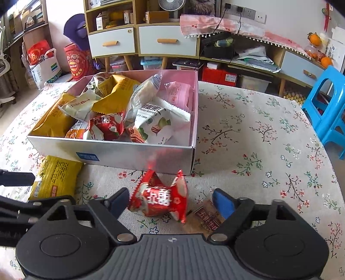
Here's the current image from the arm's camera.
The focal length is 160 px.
(1) Of the two, the brown cake at (207, 215) and pixel (95, 166), which one is farther back?
Solution: pixel (95, 166)
(2) the depth at the red packet at (159, 199) in inches?
Solution: 4.5 inches
(3) What is the distance between the camera and pixel (55, 82) in inches?
Solution: 45.1 inches
(4) How far from the camera would you say pixel (47, 90) is in inches?
Solution: 14.3 inches
(5) Need depth of pixel (270, 50) from the camera. [inches]
Solution: 29.3 inches
(6) Of pixel (83, 86) and pixel (101, 38), which sits deeper in the scene?
Solution: pixel (101, 38)
